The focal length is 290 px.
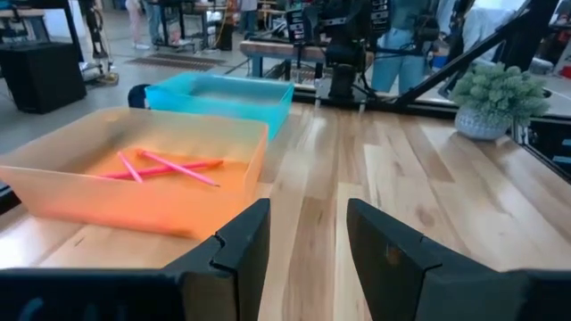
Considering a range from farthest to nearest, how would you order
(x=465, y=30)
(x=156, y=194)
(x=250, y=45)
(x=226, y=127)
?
(x=465, y=30)
(x=250, y=45)
(x=226, y=127)
(x=156, y=194)

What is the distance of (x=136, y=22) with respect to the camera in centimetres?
503.3

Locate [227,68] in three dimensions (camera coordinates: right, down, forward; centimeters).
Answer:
(-93.0, -146.5, 445.0)

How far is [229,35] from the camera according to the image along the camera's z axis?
5.16 metres

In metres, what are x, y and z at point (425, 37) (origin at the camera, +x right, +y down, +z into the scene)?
(0.767, -0.698, 1.596)

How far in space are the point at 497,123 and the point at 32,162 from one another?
0.72 meters

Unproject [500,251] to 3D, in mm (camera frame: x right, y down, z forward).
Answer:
(230, 96, 309)

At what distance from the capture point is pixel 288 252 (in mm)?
292

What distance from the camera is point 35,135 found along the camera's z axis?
2412 mm

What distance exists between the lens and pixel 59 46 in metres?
2.83

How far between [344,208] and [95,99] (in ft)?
12.19

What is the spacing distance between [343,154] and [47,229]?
16.09 inches

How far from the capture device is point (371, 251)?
0.08m

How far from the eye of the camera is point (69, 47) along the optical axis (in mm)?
2935

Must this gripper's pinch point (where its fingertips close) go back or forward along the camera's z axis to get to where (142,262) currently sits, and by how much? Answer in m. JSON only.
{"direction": "forward", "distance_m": 0.161}

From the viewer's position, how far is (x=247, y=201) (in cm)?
31.7

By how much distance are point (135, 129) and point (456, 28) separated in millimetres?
2778

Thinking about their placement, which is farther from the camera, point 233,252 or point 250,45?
point 250,45

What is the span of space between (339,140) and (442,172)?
18.2cm

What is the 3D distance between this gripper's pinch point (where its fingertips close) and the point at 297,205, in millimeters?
255

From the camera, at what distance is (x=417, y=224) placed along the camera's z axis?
0.34 meters

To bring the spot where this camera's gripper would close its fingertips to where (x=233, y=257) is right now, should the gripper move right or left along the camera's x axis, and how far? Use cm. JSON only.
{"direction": "left", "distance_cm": 2.2}

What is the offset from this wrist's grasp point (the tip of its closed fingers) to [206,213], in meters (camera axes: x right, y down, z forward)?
(-0.090, 0.031, 0.175)

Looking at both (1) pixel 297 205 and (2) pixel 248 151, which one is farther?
(2) pixel 248 151

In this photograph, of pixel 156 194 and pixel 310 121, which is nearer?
pixel 156 194

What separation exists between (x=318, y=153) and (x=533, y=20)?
1.700ft

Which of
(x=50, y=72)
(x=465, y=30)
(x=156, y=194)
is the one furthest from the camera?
(x=50, y=72)
